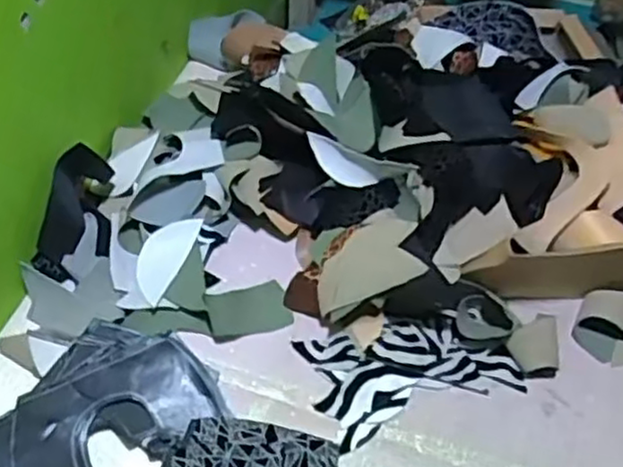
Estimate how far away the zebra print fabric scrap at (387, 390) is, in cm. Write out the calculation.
Edge pixels: (317, 413), (503, 347)
True span ~ 18.4 cm
Span in pixels = sqrt((503 - 317)**2 + (413 - 347)**2) = 197 px
Focal length ~ 710 px
Distance from the camera = focal length * true span / span in pixels = 710 * 18.4 / 197 = 66.3 cm
